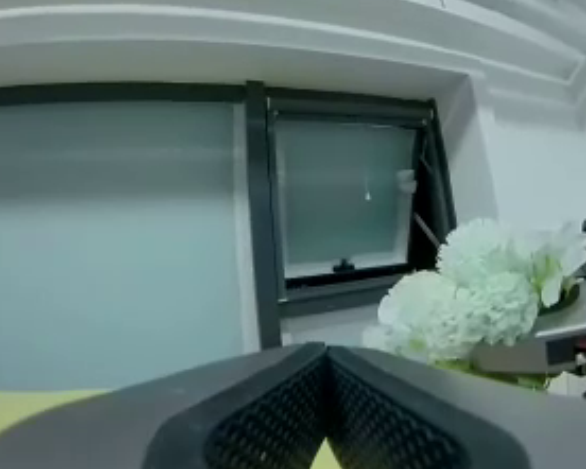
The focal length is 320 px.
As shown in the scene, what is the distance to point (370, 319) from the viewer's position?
1.342m

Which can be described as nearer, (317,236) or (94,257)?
(94,257)

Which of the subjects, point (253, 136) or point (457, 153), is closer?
point (253, 136)

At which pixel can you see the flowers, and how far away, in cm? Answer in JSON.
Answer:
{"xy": [476, 296], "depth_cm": 16.3}

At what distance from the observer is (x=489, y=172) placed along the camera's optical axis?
1.173 meters

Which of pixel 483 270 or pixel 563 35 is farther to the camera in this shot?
pixel 563 35

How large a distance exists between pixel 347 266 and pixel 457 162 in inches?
29.30

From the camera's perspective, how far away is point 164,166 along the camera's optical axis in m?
1.221

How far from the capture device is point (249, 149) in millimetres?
1208

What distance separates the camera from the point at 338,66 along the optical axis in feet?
3.725

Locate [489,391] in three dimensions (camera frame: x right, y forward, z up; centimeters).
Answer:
(5.3, 7.6, -4.5)

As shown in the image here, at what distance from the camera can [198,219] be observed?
1236 mm

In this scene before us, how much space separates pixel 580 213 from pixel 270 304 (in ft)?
5.460

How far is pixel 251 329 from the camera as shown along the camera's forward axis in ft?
3.996

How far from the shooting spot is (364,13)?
3.554 feet

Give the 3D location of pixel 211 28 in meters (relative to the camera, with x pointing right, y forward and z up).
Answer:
(-0.291, 0.943, 0.687)

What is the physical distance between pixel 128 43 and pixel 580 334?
1.244 metres

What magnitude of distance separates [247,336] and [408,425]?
1.217m
